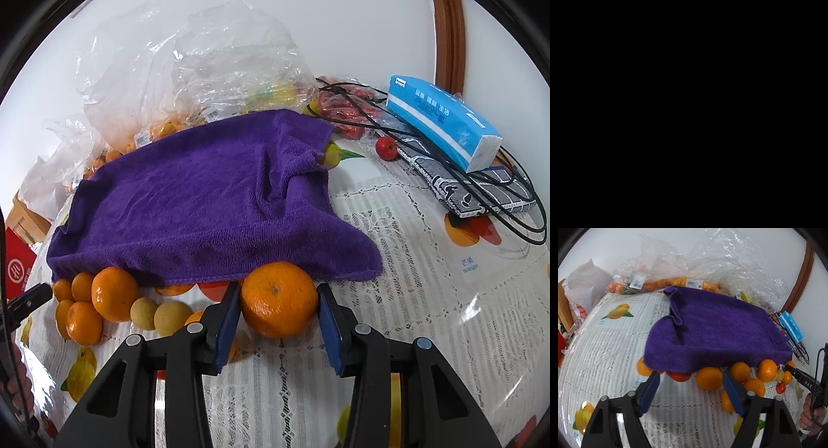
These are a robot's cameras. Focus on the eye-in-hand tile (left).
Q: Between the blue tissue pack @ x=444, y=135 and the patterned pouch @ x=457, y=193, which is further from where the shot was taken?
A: The blue tissue pack
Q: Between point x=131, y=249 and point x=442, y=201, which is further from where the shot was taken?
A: Point x=442, y=201
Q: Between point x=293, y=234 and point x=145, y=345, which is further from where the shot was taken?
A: Point x=293, y=234
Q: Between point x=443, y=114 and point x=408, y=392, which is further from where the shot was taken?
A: Point x=443, y=114
